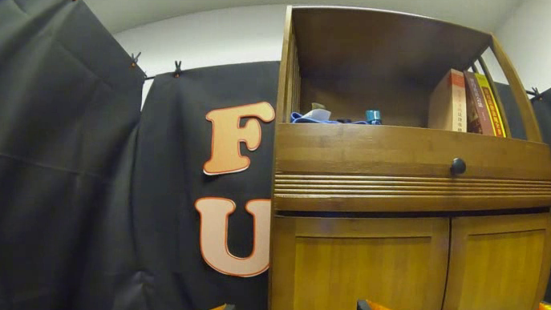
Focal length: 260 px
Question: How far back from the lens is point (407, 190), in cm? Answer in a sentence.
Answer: Point (407, 190) is at a depth of 33.7 cm.

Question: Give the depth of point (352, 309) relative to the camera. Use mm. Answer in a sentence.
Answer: Along the camera's viewing axis, point (352, 309) is 306 mm out.

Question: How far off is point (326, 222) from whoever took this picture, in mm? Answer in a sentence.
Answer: The distance from the camera to point (326, 222) is 348 mm.

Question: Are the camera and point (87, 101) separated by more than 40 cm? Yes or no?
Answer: yes

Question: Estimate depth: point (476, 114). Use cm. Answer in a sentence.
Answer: From the lens, point (476, 114) is about 50.9 cm away.

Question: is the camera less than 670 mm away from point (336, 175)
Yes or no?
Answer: yes

